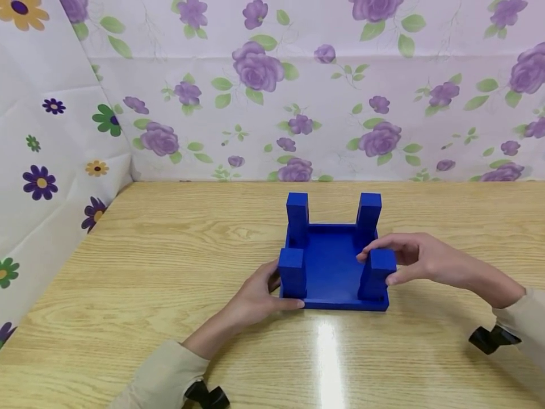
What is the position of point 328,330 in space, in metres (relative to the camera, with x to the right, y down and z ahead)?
(0.084, 0.207, 0.405)

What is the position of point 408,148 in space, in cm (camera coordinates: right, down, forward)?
(28.7, -13.1, 56.3)

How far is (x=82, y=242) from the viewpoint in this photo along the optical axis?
585mm

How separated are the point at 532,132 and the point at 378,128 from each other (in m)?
0.302

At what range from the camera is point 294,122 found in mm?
548

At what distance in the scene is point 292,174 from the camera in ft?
2.106

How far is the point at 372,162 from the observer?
0.597 metres

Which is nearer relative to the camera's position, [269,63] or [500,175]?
[269,63]

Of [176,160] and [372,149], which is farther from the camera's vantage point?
[176,160]

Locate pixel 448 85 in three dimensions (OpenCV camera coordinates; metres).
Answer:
(0.306, -0.229, 0.457)

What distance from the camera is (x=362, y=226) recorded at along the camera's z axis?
445 mm

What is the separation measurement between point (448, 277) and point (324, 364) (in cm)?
21.0

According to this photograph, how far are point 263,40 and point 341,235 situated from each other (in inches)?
15.24

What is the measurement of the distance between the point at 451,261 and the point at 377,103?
0.343m

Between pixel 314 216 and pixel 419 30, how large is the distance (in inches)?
14.89

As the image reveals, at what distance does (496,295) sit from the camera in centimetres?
29.1

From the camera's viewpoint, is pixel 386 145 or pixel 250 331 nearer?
pixel 250 331

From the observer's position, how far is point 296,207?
0.433 m

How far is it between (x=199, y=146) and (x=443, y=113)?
0.489 metres

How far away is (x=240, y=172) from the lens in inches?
25.55

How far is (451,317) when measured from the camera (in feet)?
1.303
